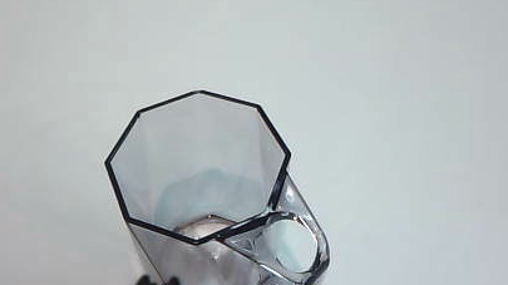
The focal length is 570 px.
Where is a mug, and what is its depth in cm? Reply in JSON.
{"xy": [210, 201], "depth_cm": 33.1}
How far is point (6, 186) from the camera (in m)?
0.368
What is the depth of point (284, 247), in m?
0.330
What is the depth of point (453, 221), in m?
0.336
